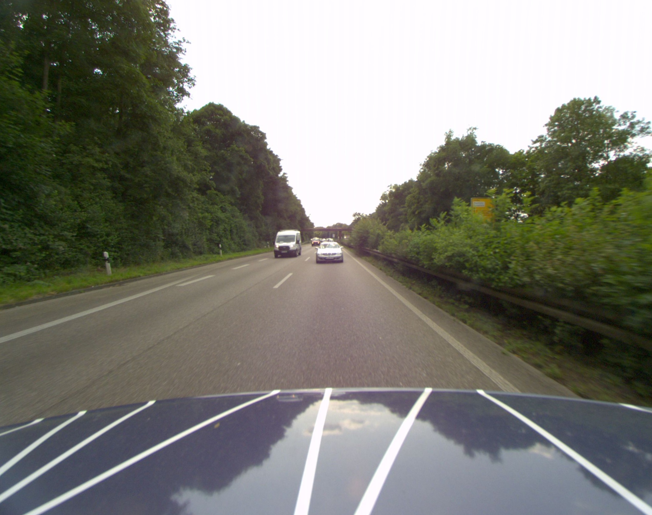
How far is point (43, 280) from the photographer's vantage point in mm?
11599

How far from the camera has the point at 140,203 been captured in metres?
18.4

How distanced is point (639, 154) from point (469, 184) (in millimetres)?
15912

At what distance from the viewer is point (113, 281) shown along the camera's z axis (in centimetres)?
1196

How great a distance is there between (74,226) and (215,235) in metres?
14.4

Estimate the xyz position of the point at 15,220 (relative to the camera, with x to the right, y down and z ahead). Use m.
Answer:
(-11.24, -1.35, 10.75)

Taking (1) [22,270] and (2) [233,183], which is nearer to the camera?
(1) [22,270]

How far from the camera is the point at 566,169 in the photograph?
30362mm

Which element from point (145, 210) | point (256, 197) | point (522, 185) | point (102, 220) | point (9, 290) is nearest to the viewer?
point (9, 290)

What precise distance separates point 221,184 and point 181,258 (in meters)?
20.0

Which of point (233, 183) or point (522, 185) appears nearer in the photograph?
point (522, 185)

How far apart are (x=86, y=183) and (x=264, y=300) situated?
43.0ft

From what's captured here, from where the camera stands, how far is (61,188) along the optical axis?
1412 centimetres

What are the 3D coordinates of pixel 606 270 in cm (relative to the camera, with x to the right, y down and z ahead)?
(321, 14, 334)

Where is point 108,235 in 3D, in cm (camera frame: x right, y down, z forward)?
(-1093, -113, 1493)

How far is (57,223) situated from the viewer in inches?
515

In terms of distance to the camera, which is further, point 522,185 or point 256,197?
point 256,197

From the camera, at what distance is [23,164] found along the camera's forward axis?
34.4 ft

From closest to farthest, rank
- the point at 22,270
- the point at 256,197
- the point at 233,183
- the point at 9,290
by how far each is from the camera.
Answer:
the point at 9,290
the point at 22,270
the point at 233,183
the point at 256,197

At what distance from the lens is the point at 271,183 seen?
59271 millimetres

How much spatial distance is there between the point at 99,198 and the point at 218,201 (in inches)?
739

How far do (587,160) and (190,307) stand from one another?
1606 inches

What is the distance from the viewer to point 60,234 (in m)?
12.5
